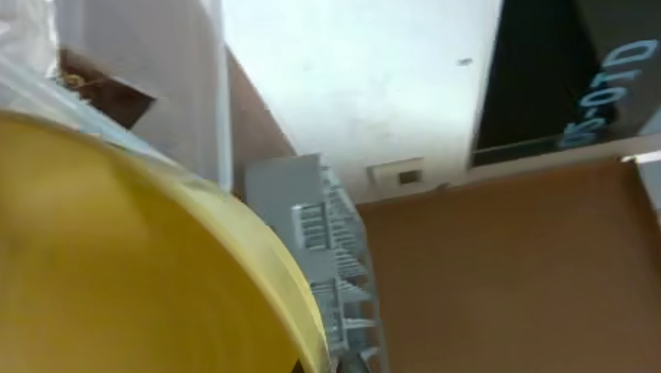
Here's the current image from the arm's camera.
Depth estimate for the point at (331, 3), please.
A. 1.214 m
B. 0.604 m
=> B
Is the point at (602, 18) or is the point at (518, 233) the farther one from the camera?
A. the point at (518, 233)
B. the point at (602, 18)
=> A
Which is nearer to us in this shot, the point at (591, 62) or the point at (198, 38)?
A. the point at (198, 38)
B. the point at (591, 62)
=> A
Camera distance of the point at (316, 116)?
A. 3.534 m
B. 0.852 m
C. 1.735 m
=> B
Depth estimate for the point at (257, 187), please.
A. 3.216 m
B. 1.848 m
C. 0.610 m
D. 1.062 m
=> C
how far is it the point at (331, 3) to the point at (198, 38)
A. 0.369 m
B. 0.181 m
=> A
